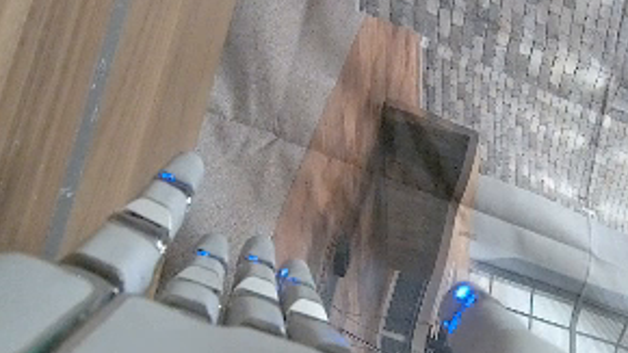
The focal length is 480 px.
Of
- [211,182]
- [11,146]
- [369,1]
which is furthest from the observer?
[369,1]

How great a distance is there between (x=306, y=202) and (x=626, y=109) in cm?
43.9

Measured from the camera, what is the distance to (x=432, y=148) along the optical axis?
22.14 inches

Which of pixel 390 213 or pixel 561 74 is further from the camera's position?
pixel 561 74

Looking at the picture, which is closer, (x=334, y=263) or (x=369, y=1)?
(x=334, y=263)

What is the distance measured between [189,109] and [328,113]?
0.545 ft

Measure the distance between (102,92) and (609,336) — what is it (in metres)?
0.597

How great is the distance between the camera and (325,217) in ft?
1.782

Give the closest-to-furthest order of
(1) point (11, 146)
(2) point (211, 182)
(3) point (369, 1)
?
(1) point (11, 146) < (2) point (211, 182) < (3) point (369, 1)

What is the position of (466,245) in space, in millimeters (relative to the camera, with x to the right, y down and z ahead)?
(184, 77, 555)

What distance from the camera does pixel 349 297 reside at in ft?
1.747

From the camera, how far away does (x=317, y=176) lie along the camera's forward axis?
0.550 m

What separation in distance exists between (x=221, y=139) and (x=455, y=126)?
273 mm

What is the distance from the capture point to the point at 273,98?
0.556 m

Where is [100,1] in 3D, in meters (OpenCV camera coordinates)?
(-0.102, -0.077, 0.247)

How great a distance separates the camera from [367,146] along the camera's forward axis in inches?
22.04

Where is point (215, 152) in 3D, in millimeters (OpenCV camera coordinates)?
(-105, -22, 540)

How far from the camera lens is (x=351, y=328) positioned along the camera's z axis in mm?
523

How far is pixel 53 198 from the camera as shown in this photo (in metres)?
0.246

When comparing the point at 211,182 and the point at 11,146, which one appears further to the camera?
the point at 211,182

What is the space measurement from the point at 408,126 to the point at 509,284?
8.44 inches

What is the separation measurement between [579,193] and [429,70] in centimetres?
23.8

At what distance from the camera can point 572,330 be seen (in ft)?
1.814
